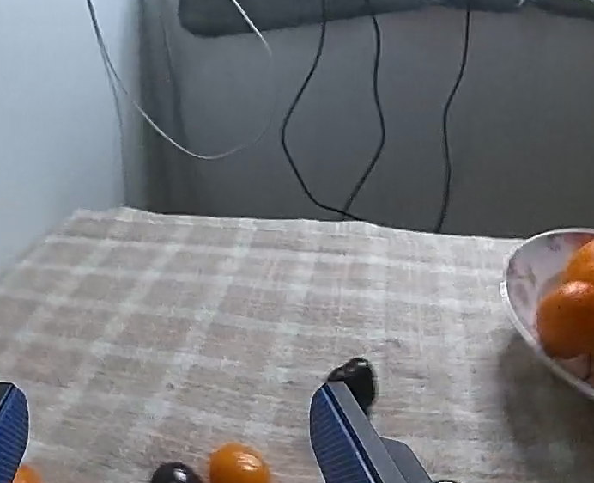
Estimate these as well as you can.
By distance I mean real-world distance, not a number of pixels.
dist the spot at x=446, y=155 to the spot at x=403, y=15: 17.7 cm
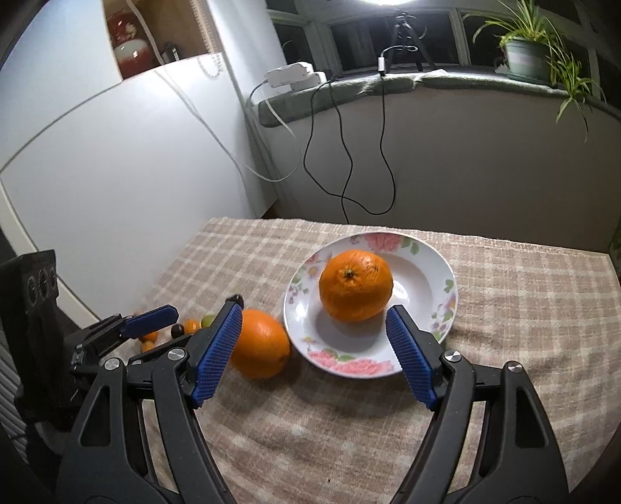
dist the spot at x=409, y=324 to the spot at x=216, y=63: 71.3 cm
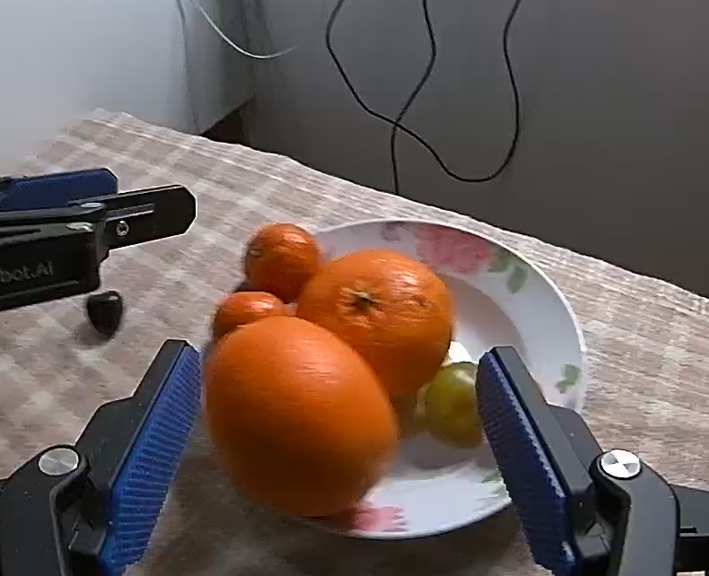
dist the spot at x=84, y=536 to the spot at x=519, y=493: 7.1 cm
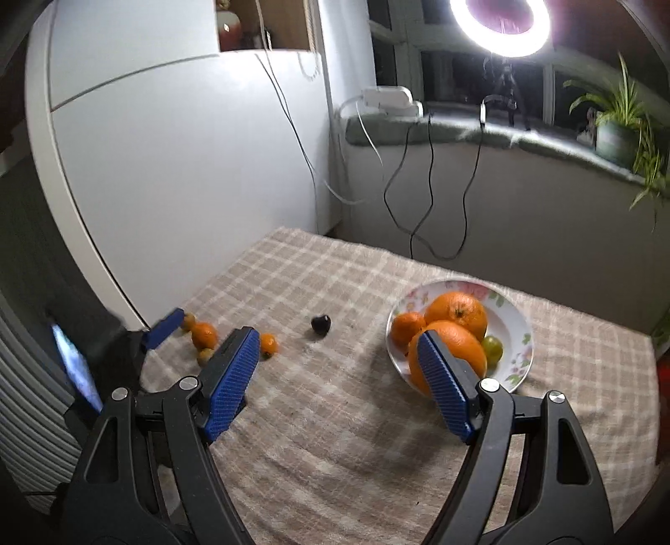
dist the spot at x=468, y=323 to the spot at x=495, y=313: 8.4 cm
